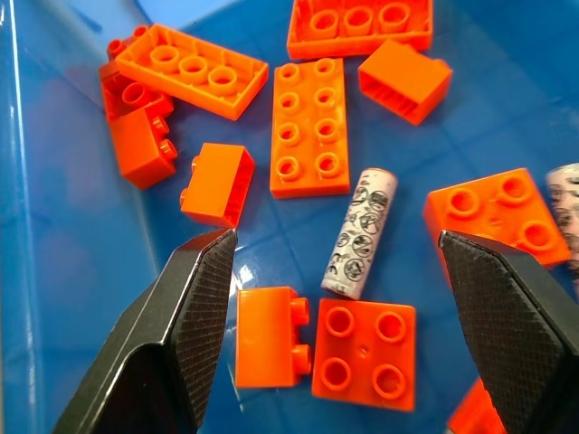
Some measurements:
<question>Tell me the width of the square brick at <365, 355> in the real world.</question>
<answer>about 3 cm</answer>
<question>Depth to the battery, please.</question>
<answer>about 13 cm</answer>
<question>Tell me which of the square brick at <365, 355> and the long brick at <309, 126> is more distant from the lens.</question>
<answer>the long brick</answer>
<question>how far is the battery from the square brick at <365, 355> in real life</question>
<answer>about 4 cm</answer>
